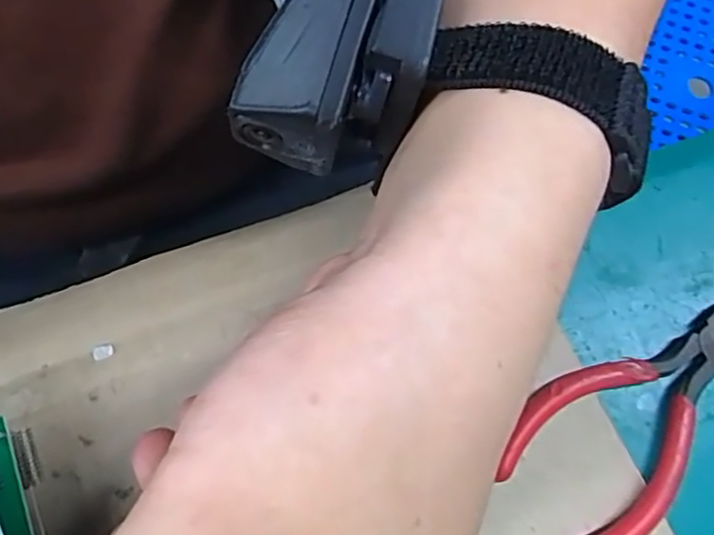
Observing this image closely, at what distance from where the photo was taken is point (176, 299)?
218 mm

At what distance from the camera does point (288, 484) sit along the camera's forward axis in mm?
118

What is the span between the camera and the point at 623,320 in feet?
0.735

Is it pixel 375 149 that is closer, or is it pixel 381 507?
pixel 381 507

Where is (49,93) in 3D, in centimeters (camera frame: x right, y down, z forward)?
(-11.2, -6.3, 23.7)

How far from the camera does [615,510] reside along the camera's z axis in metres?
0.206

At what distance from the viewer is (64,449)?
200 millimetres

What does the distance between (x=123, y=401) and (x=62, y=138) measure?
0.111 m

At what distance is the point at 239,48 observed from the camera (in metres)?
0.254

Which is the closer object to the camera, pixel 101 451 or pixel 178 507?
pixel 178 507

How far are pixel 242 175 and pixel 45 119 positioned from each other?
0.358 ft

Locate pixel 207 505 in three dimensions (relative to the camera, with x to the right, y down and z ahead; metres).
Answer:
(-0.026, 0.041, 0.117)

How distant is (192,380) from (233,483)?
0.095 meters

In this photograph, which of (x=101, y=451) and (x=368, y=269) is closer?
(x=368, y=269)

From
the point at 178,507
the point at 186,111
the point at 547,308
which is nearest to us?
the point at 178,507

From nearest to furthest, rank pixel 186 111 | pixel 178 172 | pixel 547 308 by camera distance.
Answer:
1. pixel 547 308
2. pixel 186 111
3. pixel 178 172

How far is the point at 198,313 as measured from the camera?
0.216 m

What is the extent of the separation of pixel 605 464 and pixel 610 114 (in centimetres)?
11.6

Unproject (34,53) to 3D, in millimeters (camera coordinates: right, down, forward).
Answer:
(-112, -74, 225)

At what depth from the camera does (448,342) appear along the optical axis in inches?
4.95

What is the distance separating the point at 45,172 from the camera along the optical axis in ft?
0.869

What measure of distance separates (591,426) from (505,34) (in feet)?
0.418
